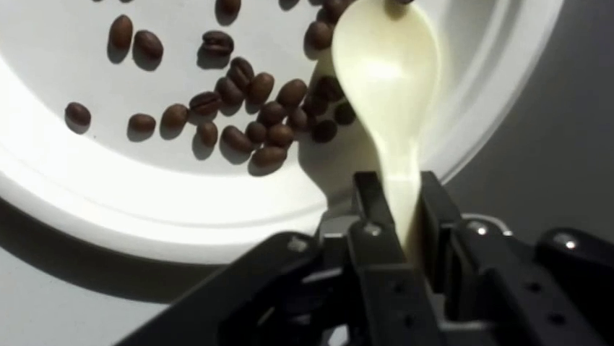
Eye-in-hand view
I'd like the distance from the camera to the white plate at (74, 210). In cm, please. Number only.
18.2
What depth would a depth sensor at the camera report for the pale cream spoon at (387, 65)? In cm, please. Number only.
17.4
dist the white plate at (74, 210) to the pale cream spoon at (387, 65)? In cm, please. Number only.
11.7
Report the depth value at the spot at (91, 265). In cm, please. Number only.
21.1
